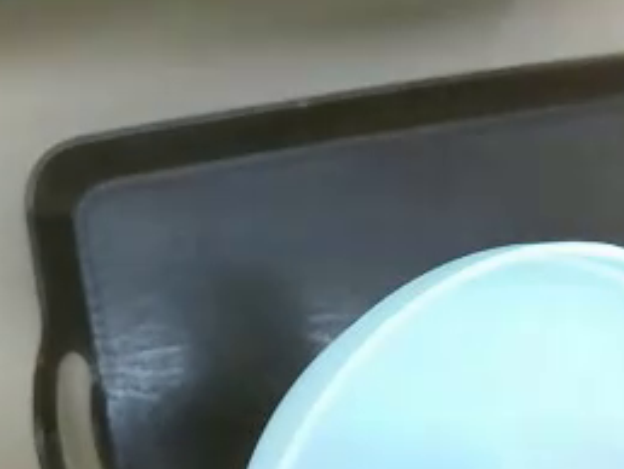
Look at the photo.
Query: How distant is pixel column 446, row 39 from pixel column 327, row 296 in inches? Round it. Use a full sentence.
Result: The real-world distance between pixel column 327, row 296 and pixel column 446, row 39 is approximately 6 inches.
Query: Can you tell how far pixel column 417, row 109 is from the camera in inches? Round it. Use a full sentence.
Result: Pixel column 417, row 109 is at a depth of 18 inches.
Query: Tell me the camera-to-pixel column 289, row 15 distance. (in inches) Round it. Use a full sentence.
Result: In camera coordinates, pixel column 289, row 15 has a depth of 18 inches.
